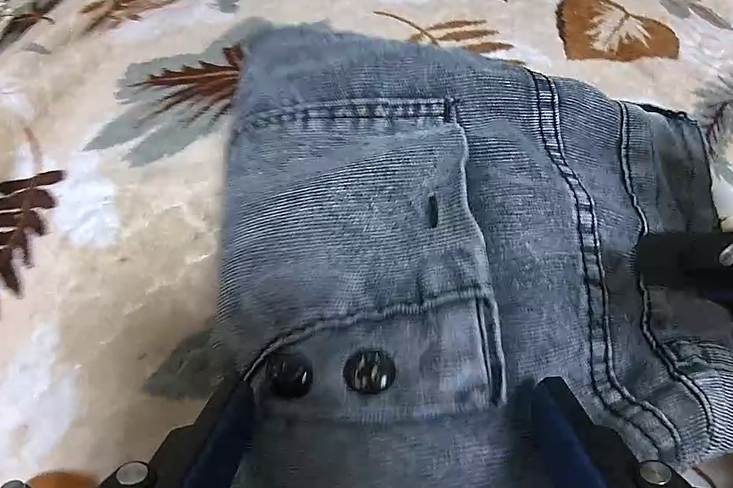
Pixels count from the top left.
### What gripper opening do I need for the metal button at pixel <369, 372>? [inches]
Maybe 0.6 in.

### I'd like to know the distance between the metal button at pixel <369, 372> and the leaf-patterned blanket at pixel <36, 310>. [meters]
I get 0.163 m.

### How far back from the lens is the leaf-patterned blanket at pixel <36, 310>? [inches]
I'd estimate 6.3 in.

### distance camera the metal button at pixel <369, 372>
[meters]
0.124 m, roughly.

